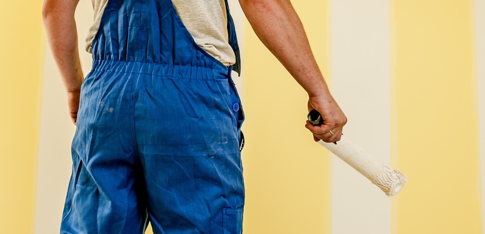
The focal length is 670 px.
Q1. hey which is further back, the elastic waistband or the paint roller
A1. the paint roller

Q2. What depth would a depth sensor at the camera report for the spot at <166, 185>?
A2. about 1.59 m

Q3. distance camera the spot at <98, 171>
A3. about 1.61 m

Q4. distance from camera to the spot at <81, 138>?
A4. about 1.66 m

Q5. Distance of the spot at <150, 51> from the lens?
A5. about 1.61 m

